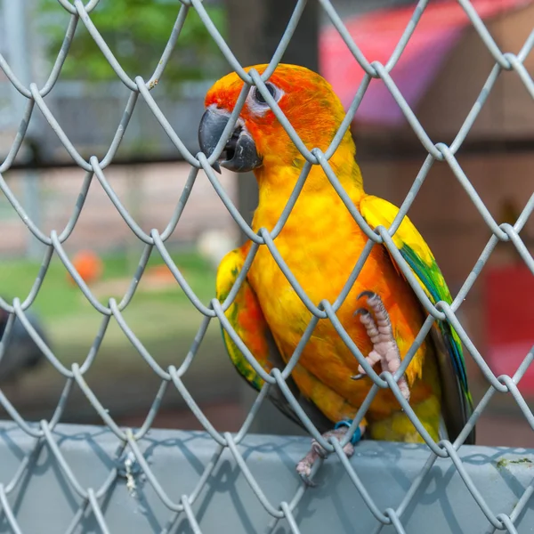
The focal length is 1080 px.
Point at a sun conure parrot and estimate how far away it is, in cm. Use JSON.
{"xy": [327, 274], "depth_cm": 37.8}
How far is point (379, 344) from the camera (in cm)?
36.5
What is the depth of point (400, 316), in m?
0.38
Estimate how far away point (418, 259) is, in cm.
36.4
